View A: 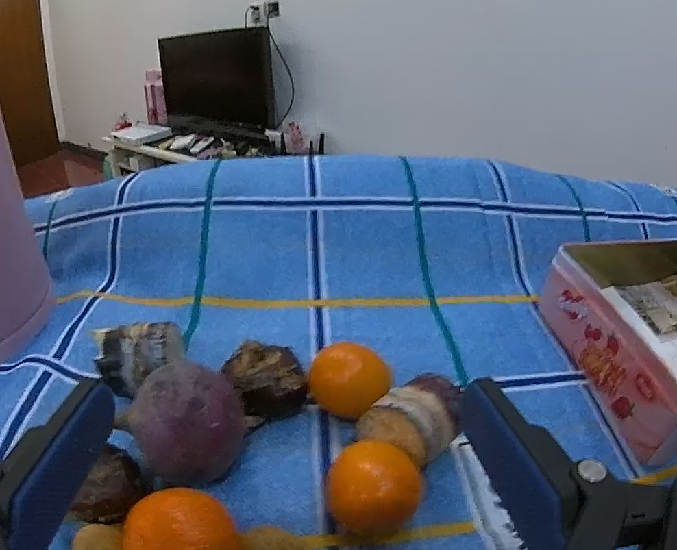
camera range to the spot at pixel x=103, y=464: 13.8 cm
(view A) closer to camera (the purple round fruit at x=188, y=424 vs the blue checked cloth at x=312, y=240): the purple round fruit
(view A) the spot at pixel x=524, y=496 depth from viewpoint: 7.3 cm
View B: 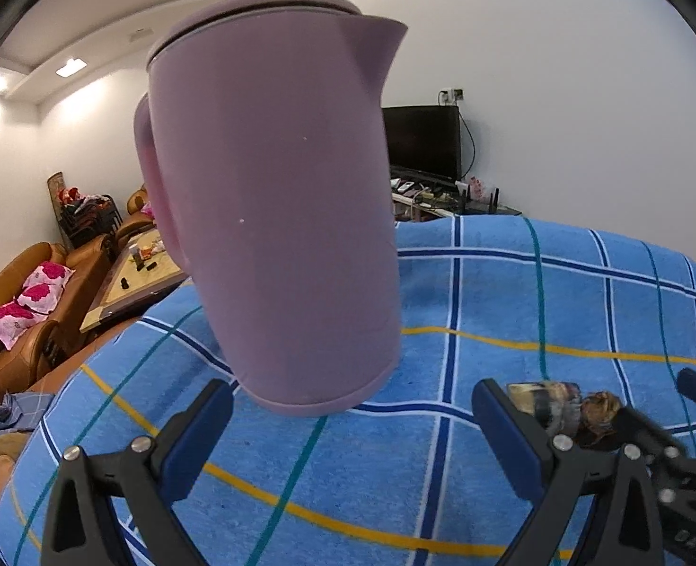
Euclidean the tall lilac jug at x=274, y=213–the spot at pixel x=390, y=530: 15.2 cm
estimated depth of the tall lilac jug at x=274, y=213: 11.3 cm
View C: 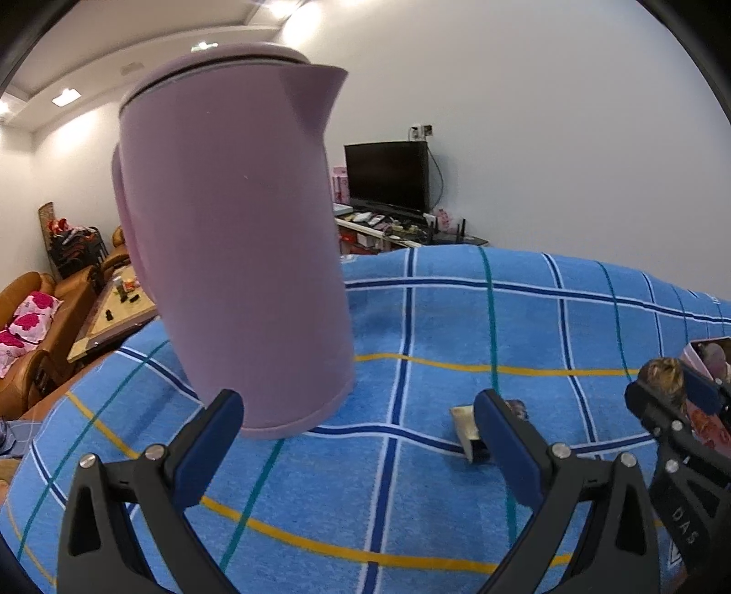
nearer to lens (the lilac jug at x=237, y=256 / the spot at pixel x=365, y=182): the lilac jug at x=237, y=256
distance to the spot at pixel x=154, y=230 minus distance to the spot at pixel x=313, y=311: -5.1 cm
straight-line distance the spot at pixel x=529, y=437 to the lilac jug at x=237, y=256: 13.6 cm
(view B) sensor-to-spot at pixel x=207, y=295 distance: 14.4 cm
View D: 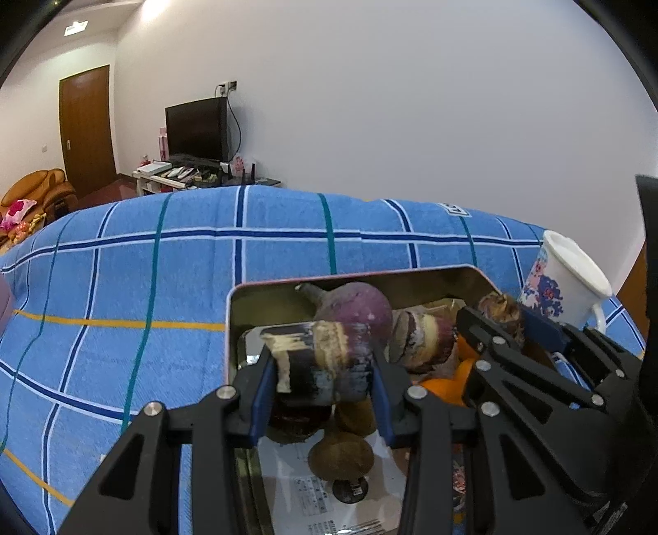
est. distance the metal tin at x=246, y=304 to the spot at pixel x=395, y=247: 13.8 cm
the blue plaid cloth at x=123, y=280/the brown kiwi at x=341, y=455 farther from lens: the blue plaid cloth
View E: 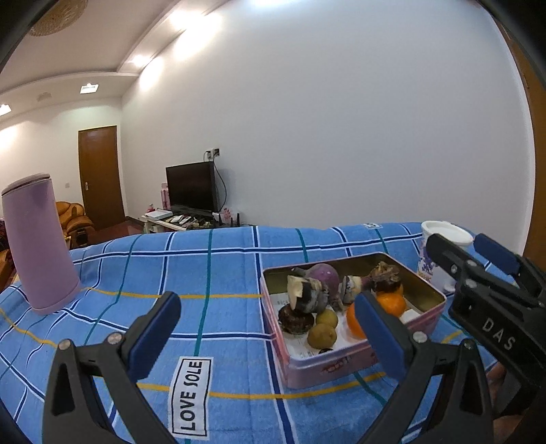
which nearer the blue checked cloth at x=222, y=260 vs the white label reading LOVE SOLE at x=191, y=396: the white label reading LOVE SOLE
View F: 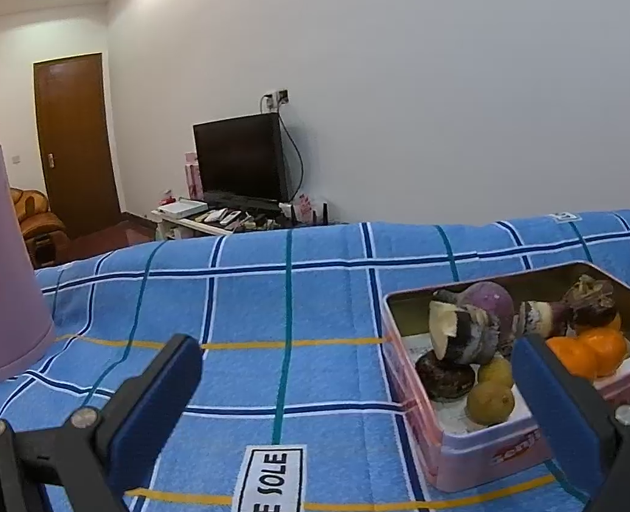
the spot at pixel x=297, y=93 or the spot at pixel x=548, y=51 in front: the spot at pixel x=548, y=51
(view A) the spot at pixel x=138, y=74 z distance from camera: 224.1 cm
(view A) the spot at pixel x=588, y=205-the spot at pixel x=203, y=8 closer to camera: the spot at pixel x=588, y=205
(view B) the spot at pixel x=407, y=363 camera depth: 20.1 cm
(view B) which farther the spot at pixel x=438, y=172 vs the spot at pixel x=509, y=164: the spot at pixel x=438, y=172
